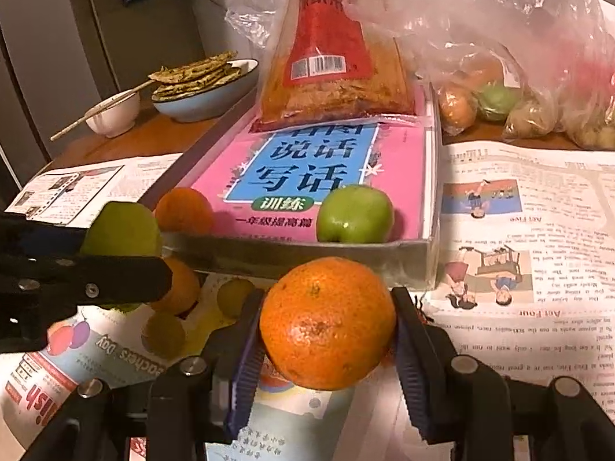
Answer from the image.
Which sits closer to the camera, the orange near [328, 314] or the green fruit near [354, 212], in this frame? Answer: the orange
Would you mind estimating how wide the green fruit near [354, 212] is, in m? Answer: 0.043 m
